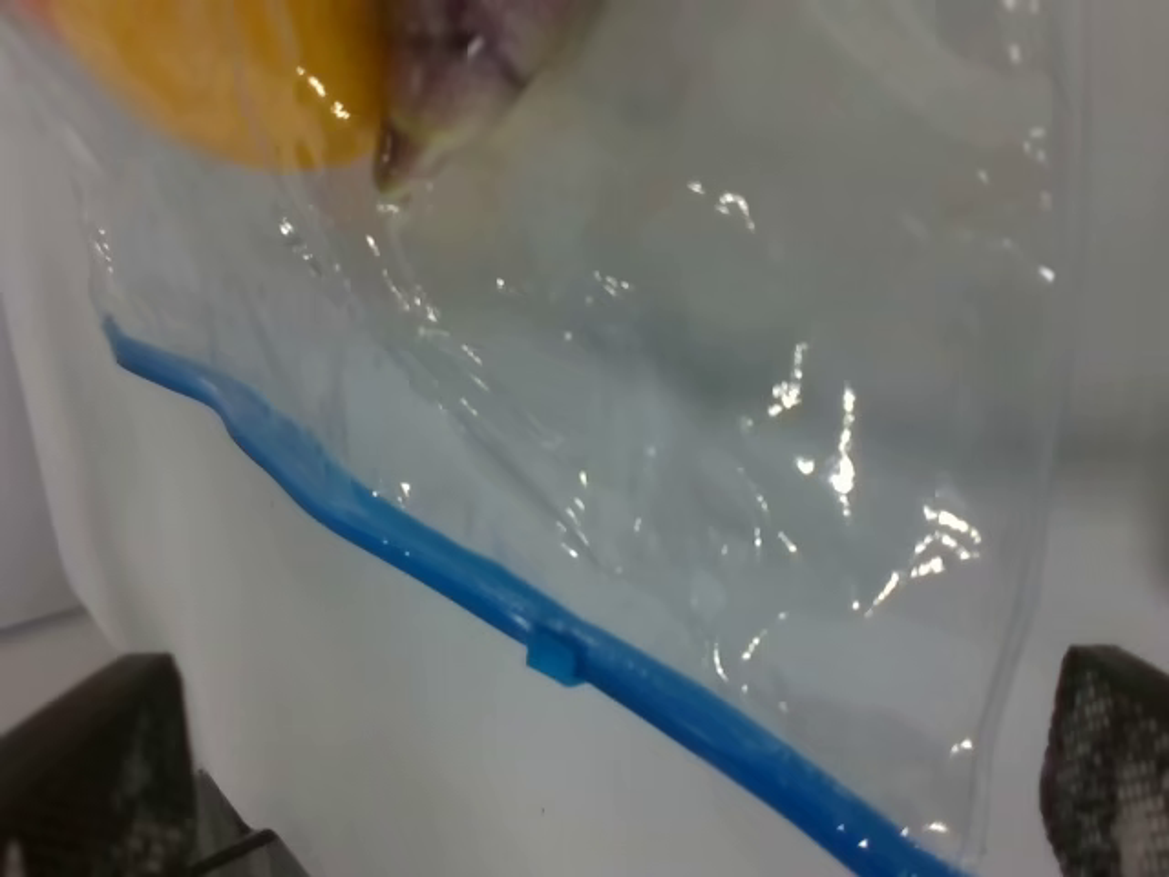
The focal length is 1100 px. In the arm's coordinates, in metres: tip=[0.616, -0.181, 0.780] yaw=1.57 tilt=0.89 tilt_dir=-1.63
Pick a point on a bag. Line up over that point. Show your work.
Bag: at (731, 366)
Spot straight below the gripper: (1002, 544)
Offset right in the picture ≈ -0.056 m
Offset up in the picture ≈ 0.015 m
Picture right, in the arm's axes = (cos(yaw), sin(yaw)) = (cos(1.57), sin(1.57)) = (0.001, 1.000)
Picture up, in the arm's axes = (-sin(yaw), cos(yaw)) = (-1.000, 0.001)
Move = offset right · picture right + offset up · picture up = -0.056 · (0.001, 1.000) + 0.015 · (-1.000, 0.001) = (-0.015, -0.056) m
Goal = tip + move = (0.616, -0.181) + (-0.015, -0.056) = (0.601, -0.237) m
Distance to move = √((-0.015)² + (-0.056)²) = 0.058 m
Lined up already (within 0.02 m)? 0.058 ≥ 0.02, so no
